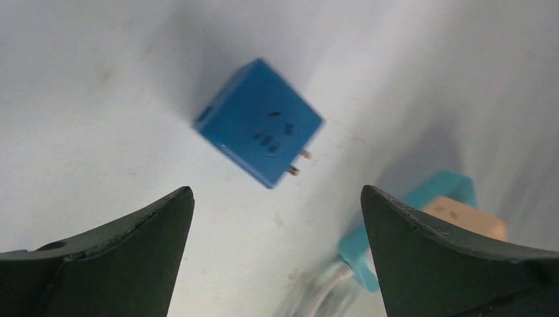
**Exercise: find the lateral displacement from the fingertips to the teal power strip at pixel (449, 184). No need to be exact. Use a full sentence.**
Seen from the wrist camera, the teal power strip at pixel (449, 184) is offset from the fingertips by 18 cm to the right.

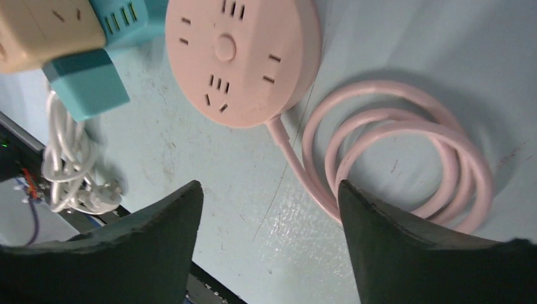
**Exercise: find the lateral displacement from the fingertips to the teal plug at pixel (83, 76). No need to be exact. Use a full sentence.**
Seen from the wrist camera, the teal plug at pixel (83, 76) is offset from the fingertips by 13 cm to the left.

